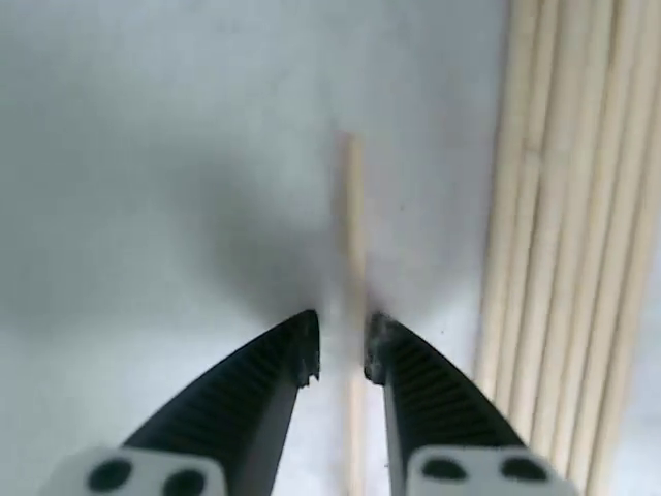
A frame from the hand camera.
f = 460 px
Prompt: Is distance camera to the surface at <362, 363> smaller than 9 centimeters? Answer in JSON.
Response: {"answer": false}

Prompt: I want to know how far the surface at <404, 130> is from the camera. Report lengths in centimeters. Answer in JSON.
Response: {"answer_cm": 11.8}

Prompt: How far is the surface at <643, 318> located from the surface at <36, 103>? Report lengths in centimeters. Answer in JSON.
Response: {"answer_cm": 17.0}

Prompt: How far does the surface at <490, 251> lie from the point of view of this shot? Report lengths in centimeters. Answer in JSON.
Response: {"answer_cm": 12.9}

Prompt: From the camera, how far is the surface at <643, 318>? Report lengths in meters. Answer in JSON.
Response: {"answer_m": 0.135}

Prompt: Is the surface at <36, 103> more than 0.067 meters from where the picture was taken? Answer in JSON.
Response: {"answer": true}

